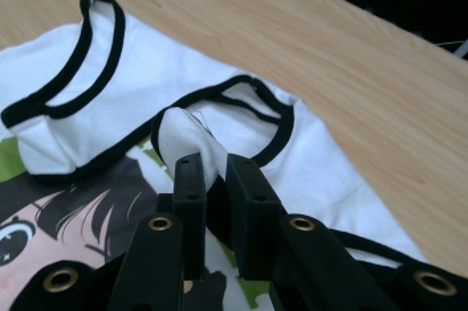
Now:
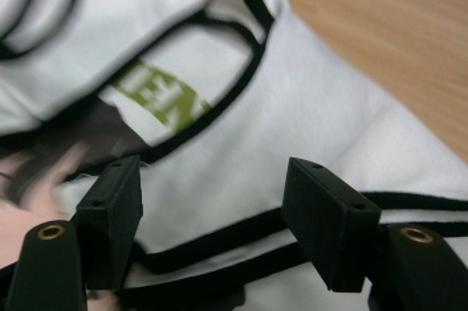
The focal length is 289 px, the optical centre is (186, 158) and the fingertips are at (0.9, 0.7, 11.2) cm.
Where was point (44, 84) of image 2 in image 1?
[84, 137]
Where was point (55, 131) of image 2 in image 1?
[87, 177]
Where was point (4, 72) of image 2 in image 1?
[54, 124]
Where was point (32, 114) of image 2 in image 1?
[71, 160]
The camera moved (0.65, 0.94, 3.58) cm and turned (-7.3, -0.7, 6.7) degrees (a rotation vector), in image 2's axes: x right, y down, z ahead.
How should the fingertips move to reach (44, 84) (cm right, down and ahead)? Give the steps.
Match in image 1: (84, 137)
Lens distortion: small
Corrected for the turn = (84, 137) rotated by (7.3, 0.7, -6.7) degrees = (83, 112)
Disparity in x = 83 − 44 = 39 px
Pixels from centre = 83 − 186 = -103 px
Depth = (focal length × move right − pixels from centre × move ahead) ÷ disparity = (289 × 0.65 − (-103) × 3.58) ÷ 39 = (187.85 − (-368.74)) ÷ 39 = 556.59 ÷ 39 = 14.3 cm
Right of the camera = (x − centre x) × depth ÷ focal length = (44 − 186) × 14.3 ÷ 289 = -7.0 cm
Down from the camera = (y − centre y) × depth ÷ focal length = (84 − 158) × 14.3 ÷ 289 = -3.7 cm
From the fingertips = (right, down, depth) − fingertips = (-7.0, -3.7, 14.3) − (0.9, 0.7, 11.2) = (-7.9, -4.4, 3.1) cm
If I closed now, would that point be between the fingertips? no
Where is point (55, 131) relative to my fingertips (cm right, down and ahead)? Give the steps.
Match in image 1: (87, 177)
Lens distortion: small
Corrected for the turn = (87, 177) rotated by (7.3, 0.7, -6.7) degrees = (92, 151)
Disparity in x = 92 − 55 = 37 px
Pixels from centre = 92 − 186 = -94 px
Depth = (focal length × move right − pixels from centre × move ahead) ÷ disparity = (289 × 0.65 − (-94) × 3.58) ÷ 37 = (187.85 − (-336.52)) ÷ 37 = 524.37 ÷ 37 = 14.2 cm
Right of the camera = (x − centre x) × depth ÷ focal length = (55 − 186) × 14.2 ÷ 289 = -6.4 cm
Down from the camera = (y − centre y) × depth ÷ focal length = (131 − 158) × 14.2 ÷ 289 = -1.3 cm
From the fingertips = (right, down, depth) − fingertips = (-6.4, -1.3, 14.2) − (0.9, 0.7, 11.2) = (-7.3, -2.0, 3.0) cm
If I closed now, would that point be between the fingertips? no
